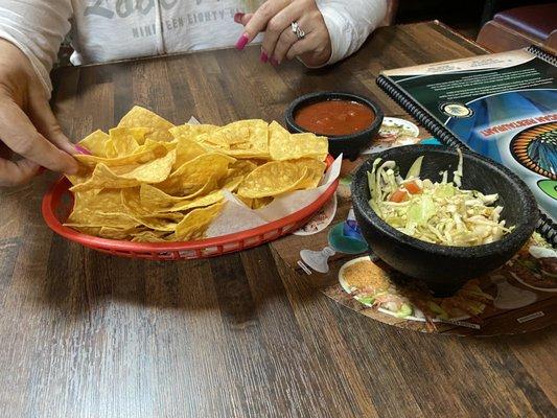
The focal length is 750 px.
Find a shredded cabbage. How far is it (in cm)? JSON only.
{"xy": [435, 206], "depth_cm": 58.2}
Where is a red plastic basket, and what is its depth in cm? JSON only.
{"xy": [173, 250], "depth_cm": 59.2}
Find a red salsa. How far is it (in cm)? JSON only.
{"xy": [334, 117], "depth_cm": 74.6}
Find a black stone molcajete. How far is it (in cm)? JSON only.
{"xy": [436, 256], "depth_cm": 51.2}
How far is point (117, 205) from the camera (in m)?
0.618
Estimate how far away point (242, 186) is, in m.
0.629
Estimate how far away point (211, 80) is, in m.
0.916
